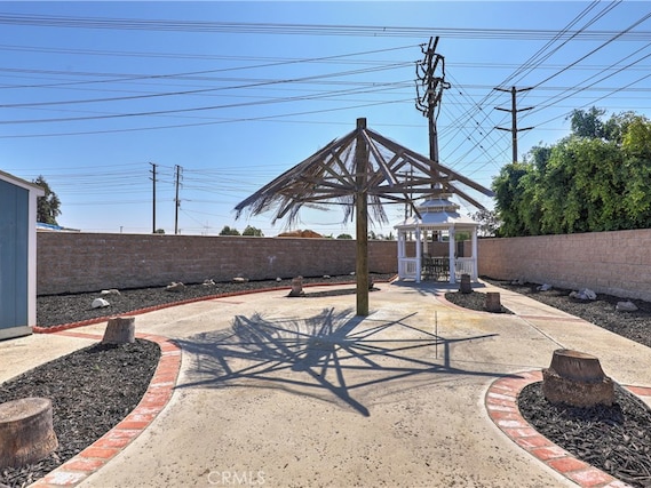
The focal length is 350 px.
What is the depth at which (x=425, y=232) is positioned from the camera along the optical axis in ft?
53.5

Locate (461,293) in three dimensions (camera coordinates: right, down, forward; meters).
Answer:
(4.04, 1.46, 10.39)

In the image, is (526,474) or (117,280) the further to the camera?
(117,280)

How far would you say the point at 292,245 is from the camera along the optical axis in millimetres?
15398

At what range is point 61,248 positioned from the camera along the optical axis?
947cm

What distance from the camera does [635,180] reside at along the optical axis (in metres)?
8.86

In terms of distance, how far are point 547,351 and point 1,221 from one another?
8.30 m

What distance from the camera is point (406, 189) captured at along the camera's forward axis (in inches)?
263

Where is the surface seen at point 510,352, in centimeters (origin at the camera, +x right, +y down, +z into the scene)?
(253, 148, 477)

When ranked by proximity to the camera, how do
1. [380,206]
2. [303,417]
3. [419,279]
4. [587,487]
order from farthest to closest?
1. [419,279]
2. [380,206]
3. [303,417]
4. [587,487]

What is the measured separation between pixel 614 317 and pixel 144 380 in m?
8.52

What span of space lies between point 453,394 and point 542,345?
8.50ft

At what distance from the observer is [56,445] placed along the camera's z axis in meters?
2.53

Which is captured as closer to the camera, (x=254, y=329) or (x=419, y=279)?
(x=254, y=329)

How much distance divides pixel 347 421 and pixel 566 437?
1.66 metres

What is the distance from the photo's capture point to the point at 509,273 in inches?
613

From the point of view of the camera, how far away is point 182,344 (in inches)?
206

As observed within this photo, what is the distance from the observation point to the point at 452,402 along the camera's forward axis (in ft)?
10.6

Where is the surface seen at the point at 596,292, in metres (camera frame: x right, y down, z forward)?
(7.86, 1.39, 10.12)

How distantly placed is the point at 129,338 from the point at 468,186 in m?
6.42

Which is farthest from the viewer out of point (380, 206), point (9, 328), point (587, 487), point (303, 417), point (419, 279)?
point (419, 279)

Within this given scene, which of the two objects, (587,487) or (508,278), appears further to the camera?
(508,278)

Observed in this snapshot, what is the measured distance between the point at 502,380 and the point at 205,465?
3.08 metres
